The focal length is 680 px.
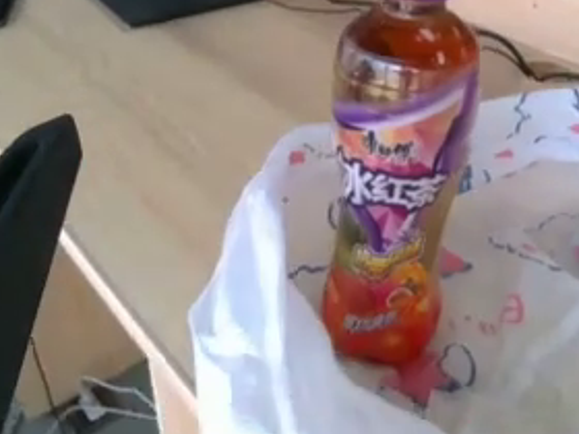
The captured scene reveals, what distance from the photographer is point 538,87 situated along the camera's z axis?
56.3 cm

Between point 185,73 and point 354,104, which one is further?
point 185,73

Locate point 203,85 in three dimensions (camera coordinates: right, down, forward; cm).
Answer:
(-7.1, -11.1, 56.4)

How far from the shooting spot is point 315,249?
31.2 cm

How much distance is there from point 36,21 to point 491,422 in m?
0.58

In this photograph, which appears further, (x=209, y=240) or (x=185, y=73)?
(x=185, y=73)

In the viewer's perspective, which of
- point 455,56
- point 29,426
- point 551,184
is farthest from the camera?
point 29,426

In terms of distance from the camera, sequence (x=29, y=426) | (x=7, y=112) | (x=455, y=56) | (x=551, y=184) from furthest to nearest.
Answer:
1. (x=29, y=426)
2. (x=7, y=112)
3. (x=551, y=184)
4. (x=455, y=56)

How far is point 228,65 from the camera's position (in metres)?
0.59

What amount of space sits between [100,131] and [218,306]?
11.72 inches

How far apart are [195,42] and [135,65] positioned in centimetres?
6.9

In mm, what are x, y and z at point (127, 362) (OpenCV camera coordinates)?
(-339, 305, 1453)

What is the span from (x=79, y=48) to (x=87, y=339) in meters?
0.87

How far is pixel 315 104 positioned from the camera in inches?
21.26

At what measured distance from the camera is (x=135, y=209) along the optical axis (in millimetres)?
434

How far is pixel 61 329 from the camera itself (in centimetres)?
131.2

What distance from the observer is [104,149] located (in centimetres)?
48.7

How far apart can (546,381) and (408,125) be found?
6.32 inches

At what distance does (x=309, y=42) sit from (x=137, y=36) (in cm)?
16.7

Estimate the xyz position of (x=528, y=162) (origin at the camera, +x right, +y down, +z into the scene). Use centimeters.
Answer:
(12.7, -2.9, 35.6)

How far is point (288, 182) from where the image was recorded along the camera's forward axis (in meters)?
0.31

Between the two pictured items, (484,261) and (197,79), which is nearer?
(484,261)

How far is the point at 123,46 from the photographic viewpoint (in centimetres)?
62.2
